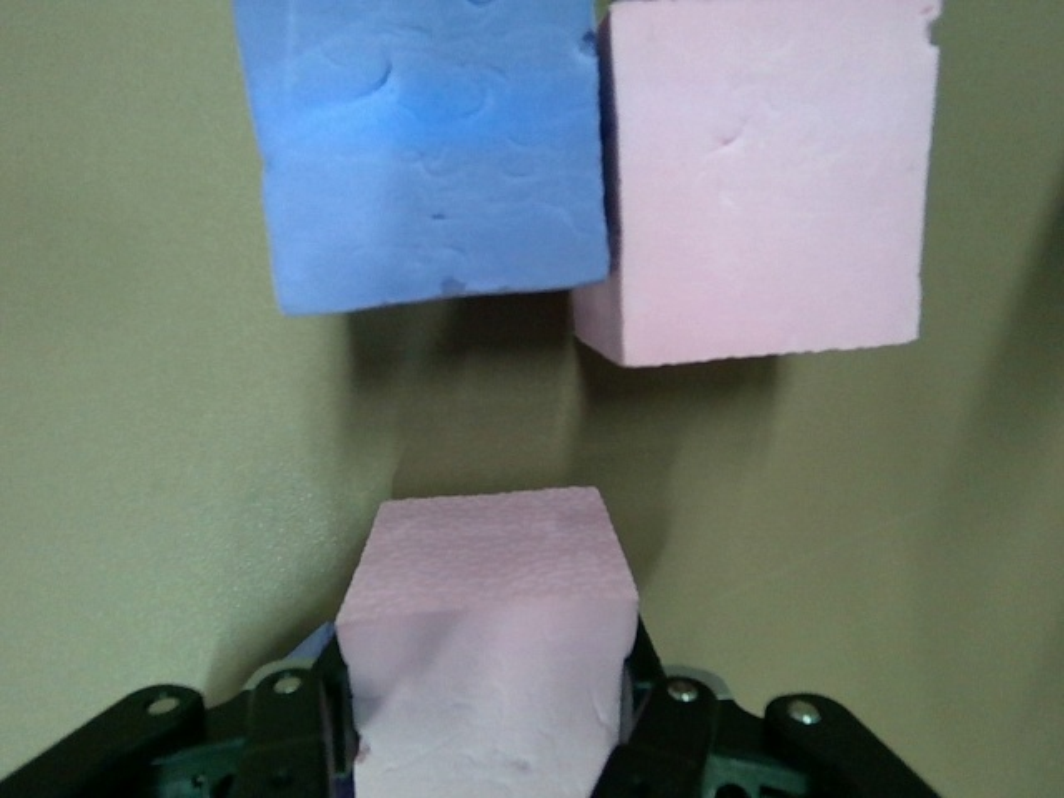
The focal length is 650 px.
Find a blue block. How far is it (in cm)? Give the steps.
Location: (426, 128)
Opposite edges: (263, 157), (598, 133)
Size in pixels = √((598 - 263)² + (157 - 133)²) = 336 px
Real size ≈ 5.8 cm
Depth = focal length · real size / size in pixels = 650 · 5.8 / 336 = 11.2 cm
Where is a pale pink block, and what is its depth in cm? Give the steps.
Location: (773, 142)
Opposite edges: (617, 173), (924, 190)
Size in pixels = √((924 - 617)² + (190 - 173)²) = 307 px
Real size ≈ 5.8 cm
Depth = focal length · real size / size in pixels = 650 · 5.8 / 307 = 12.3 cm
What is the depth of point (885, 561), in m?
0.203
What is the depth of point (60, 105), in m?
0.155
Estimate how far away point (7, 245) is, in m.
0.159
